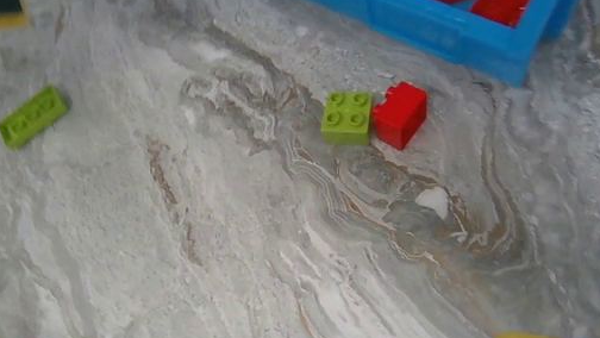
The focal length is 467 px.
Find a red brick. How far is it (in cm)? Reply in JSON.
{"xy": [400, 113], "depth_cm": 29.3}
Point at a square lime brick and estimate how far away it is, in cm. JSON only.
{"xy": [347, 117], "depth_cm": 31.6}
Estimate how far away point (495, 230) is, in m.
0.28
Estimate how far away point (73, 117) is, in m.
0.42
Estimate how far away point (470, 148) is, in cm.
30.3
